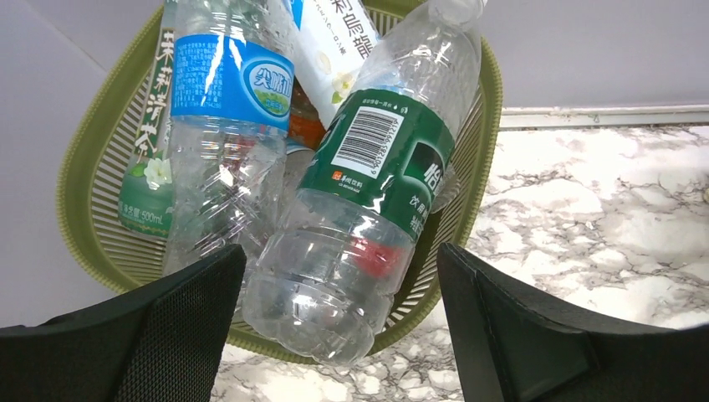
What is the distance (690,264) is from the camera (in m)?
0.464

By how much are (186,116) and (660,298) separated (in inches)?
22.34

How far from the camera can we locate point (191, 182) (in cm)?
19.9

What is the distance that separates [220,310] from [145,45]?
0.218 meters

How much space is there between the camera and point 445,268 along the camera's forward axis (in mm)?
139

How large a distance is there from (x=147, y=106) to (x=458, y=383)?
436mm

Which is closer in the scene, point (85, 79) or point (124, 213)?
point (124, 213)

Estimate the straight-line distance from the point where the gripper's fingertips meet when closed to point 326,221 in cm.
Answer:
1.3

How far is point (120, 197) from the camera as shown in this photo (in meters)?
0.237

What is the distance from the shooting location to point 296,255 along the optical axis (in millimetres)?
152

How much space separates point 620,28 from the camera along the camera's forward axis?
0.398 metres

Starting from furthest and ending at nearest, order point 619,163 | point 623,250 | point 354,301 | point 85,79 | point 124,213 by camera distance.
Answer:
point 619,163, point 623,250, point 85,79, point 124,213, point 354,301

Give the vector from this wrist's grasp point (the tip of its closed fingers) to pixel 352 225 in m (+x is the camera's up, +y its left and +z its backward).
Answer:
(0.010, -0.005, 0.002)

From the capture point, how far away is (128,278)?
211 millimetres

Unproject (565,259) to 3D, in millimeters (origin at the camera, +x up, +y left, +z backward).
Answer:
(-71, -275, -476)

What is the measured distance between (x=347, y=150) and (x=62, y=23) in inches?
17.11

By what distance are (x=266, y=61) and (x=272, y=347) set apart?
0.486 feet

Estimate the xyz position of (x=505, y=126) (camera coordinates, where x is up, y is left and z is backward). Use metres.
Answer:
(0.118, -0.220, -0.538)

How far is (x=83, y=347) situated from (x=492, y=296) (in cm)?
8.7

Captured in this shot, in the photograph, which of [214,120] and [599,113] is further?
[599,113]

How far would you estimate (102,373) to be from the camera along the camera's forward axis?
6.7cm

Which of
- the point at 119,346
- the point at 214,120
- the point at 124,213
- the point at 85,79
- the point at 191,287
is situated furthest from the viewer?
the point at 85,79

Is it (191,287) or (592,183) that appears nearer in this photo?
(191,287)

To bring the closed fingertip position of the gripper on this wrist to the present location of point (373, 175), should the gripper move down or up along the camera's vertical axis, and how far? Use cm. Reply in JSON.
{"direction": "up", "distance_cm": 3.1}

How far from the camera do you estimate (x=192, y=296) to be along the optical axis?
103 millimetres

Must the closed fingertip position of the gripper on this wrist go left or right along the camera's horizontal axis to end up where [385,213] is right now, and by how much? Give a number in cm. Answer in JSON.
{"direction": "right", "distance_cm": 1.9}

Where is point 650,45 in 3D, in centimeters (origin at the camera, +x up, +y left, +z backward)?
(18.8, -34.6, -42.3)
